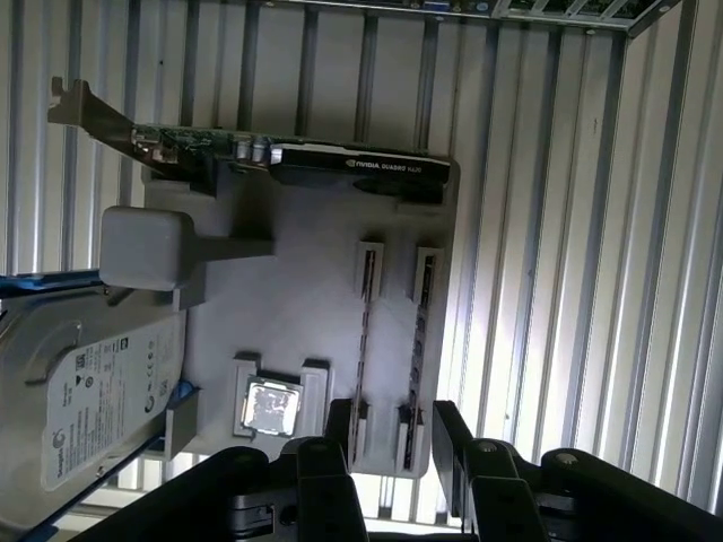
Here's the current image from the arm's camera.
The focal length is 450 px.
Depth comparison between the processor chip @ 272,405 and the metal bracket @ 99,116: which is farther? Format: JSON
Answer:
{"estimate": "processor chip"}
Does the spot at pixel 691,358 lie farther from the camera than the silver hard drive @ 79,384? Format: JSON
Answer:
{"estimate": true}
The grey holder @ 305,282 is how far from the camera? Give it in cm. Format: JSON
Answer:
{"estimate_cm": 29.2}
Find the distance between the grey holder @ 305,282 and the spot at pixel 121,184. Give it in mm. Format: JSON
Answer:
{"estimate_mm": 142}
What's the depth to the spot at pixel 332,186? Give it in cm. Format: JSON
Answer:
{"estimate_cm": 27.6}
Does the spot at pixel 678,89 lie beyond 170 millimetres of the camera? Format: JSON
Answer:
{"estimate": true}
